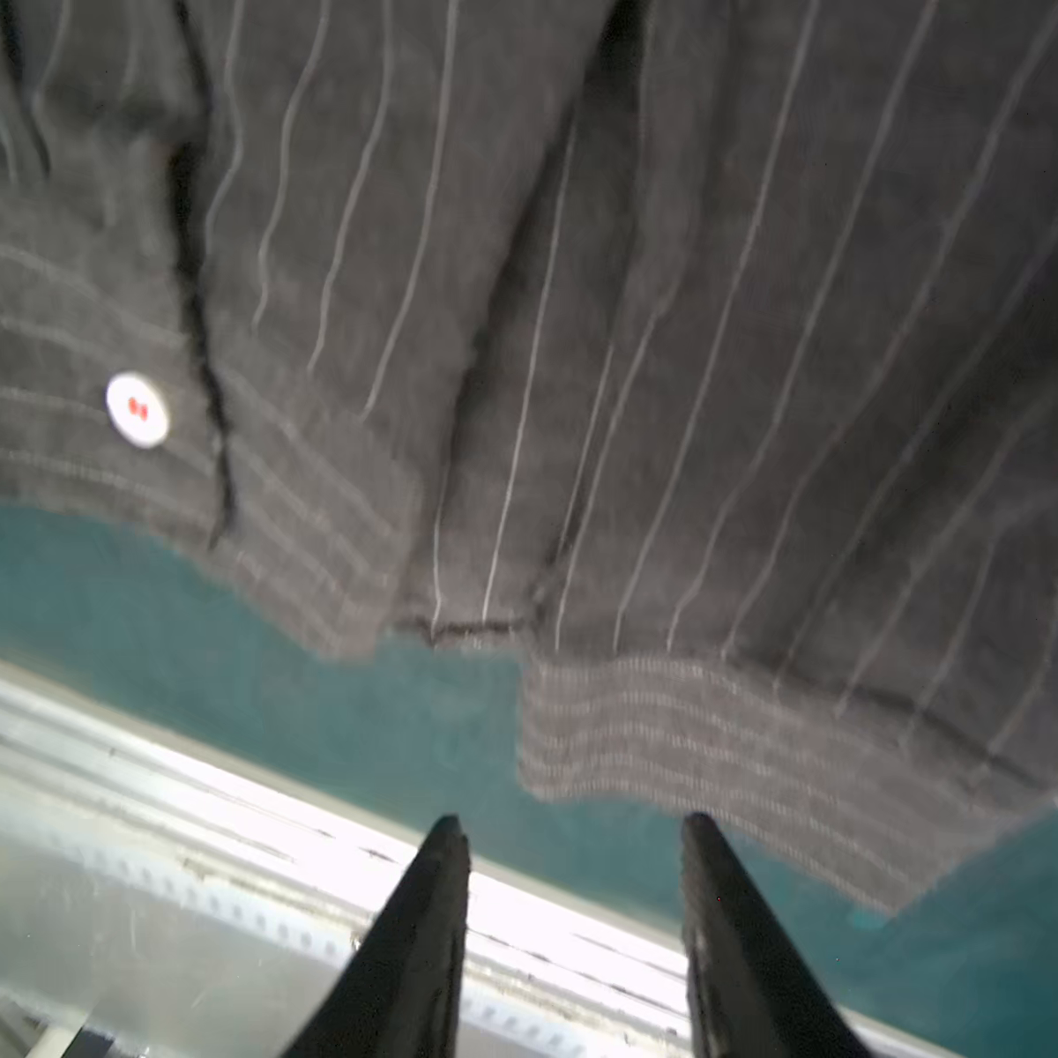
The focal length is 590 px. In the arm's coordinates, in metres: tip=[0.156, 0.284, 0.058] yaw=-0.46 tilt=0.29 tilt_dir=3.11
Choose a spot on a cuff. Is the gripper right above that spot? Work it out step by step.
Cuff: pixel (752, 750)
Spot straight below the gripper: (596, 673)
Error right in the image: about 0.033 m
Error up in the image: about -0.010 m
Image right, in the arm's axes = (cos(yaw), sin(yaw)) = (cos(-0.46), sin(-0.46)) = (0.896, -0.444)
Image up, in the arm's axes = (-sin(yaw), cos(yaw)) = (0.444, 0.896)
Move = error right * image right + error up * image up = 0.033 * (0.896, -0.444) + (-0.010) * (0.444, 0.896) = (0.025, -0.024) m
Goal = tip + move = (0.156, 0.284) + (0.025, -0.024) = (0.181, 0.260) m
Distance to move = sqrt(0.025^2 + (-0.024)^2) = 0.035 m
Lined up (within 0.02 m)? 0.035 >= 0.02, so no
